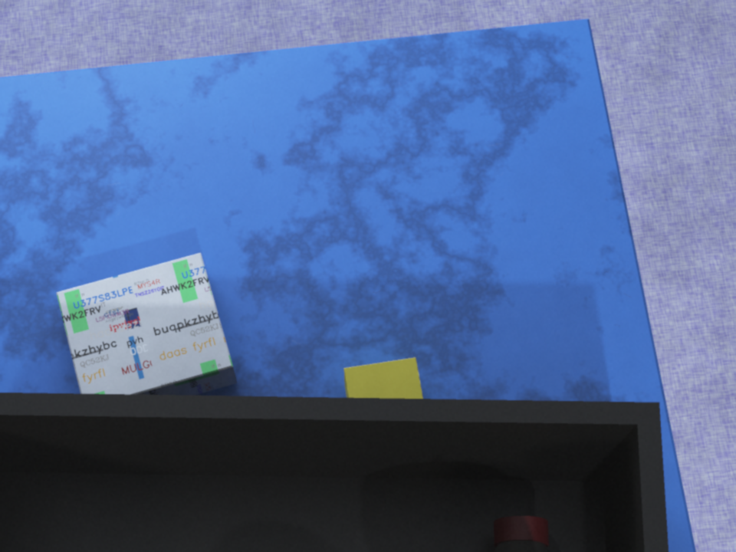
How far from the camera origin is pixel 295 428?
30.01 inches

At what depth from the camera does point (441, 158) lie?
0.94 m

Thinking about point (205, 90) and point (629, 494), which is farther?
point (205, 90)

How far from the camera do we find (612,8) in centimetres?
187.4

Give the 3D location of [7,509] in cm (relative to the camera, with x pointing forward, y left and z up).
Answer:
(84.8, 20.7, -13.4)

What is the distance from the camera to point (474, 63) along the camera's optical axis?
96.3 cm

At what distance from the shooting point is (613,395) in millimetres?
878

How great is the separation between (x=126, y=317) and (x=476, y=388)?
8.31 inches

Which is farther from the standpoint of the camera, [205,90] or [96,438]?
[205,90]

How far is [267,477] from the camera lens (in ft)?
2.81

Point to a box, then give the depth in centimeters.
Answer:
(148, 332), 85.8 centimeters

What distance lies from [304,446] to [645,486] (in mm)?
183

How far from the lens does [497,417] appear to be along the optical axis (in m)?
0.75

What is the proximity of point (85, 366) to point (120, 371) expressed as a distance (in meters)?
0.02

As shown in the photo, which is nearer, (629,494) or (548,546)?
(629,494)

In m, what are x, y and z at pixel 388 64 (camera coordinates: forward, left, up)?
(0.962, -0.013, 0.138)

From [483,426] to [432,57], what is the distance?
304mm

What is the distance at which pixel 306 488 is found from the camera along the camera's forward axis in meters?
0.85
